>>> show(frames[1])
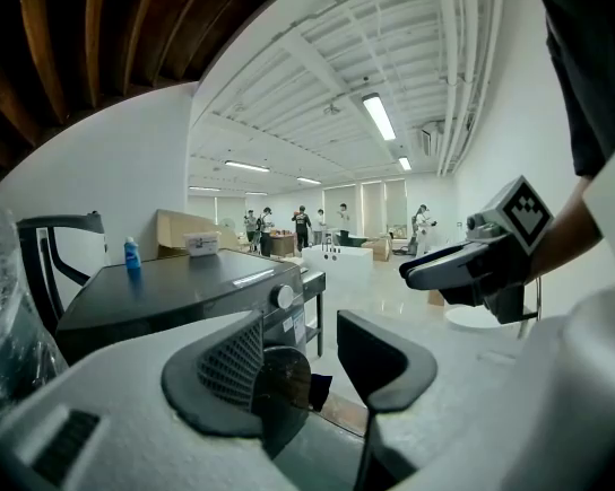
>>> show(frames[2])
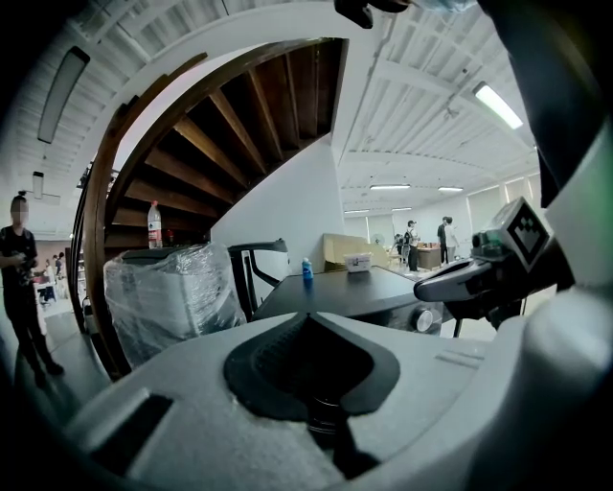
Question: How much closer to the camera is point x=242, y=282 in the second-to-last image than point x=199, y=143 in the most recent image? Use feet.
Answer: 1.2 feet

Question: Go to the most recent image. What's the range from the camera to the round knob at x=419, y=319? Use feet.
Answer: approx. 1.0 feet

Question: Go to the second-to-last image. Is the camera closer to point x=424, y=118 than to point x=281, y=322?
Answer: no

